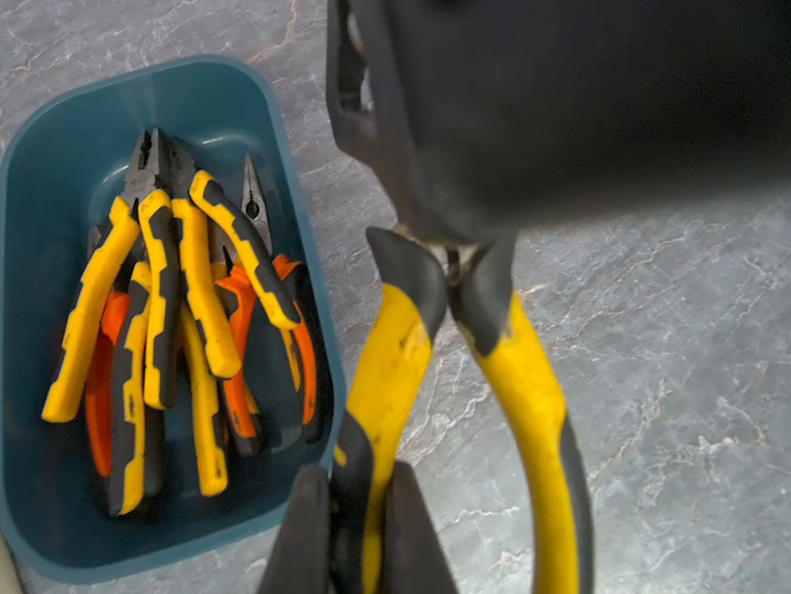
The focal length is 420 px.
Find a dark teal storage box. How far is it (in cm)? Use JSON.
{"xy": [207, 100], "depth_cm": 28.0}
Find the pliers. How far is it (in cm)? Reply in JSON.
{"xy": [235, 286], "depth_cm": 23.5}
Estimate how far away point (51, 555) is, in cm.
18.0
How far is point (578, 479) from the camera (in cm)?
7.9
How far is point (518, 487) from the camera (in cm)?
23.2
